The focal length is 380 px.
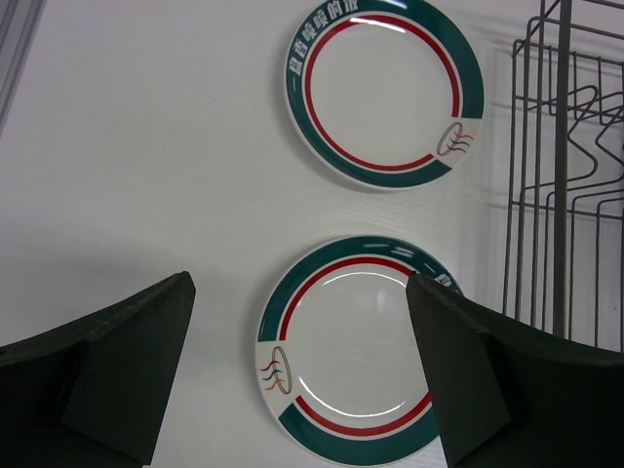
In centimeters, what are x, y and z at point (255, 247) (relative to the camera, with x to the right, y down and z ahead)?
(-5.3, 1.1, 34.0)

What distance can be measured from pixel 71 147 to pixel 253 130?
0.155 meters

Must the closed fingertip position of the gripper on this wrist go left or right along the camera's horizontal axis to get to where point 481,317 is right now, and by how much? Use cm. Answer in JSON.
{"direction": "right", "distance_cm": 4.8}

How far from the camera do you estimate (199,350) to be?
1.062ft

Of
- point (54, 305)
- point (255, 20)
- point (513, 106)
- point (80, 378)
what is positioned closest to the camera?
point (80, 378)

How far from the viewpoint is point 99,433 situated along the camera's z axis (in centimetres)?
8.4

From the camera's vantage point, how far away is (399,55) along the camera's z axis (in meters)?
0.382

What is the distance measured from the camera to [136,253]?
0.323m

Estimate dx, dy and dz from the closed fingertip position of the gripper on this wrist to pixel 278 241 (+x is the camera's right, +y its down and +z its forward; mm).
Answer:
(-27, -12, 195)

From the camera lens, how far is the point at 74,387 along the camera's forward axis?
0.247 feet

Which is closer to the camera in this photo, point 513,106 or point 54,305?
point 54,305

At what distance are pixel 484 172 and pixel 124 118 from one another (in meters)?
0.344

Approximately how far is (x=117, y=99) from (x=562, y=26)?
0.454 m

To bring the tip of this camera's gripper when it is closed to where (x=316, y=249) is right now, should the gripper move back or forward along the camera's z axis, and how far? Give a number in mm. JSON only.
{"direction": "forward", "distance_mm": 188}

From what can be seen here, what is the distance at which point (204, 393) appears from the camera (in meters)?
0.321

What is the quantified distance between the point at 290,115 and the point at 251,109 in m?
0.037

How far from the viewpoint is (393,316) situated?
35.2 cm

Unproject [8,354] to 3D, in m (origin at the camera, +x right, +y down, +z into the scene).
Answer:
(-0.058, 0.023, 0.072)

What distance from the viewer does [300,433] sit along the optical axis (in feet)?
1.044

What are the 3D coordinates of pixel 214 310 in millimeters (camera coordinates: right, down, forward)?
(-87, 66, 329)

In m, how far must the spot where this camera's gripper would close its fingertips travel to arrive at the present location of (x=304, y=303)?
0.195

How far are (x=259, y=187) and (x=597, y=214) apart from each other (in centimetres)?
35.2

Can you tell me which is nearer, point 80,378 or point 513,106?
point 80,378

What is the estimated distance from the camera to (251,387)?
32.8 centimetres

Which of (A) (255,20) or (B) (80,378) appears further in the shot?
(A) (255,20)

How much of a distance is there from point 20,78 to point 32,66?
0.55 inches

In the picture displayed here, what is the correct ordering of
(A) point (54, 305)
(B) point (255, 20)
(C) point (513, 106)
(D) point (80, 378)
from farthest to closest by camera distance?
(C) point (513, 106) → (B) point (255, 20) → (A) point (54, 305) → (D) point (80, 378)
